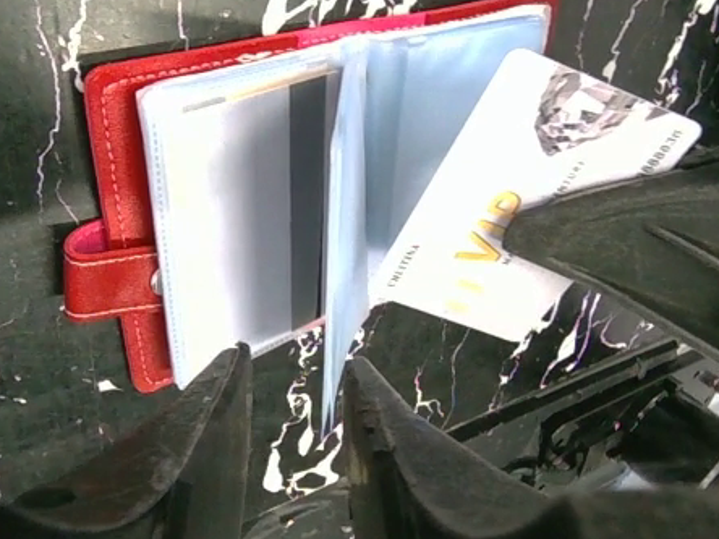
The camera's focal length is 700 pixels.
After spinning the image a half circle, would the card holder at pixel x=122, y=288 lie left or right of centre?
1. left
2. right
2.
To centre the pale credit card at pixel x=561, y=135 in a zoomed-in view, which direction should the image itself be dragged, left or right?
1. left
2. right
1.
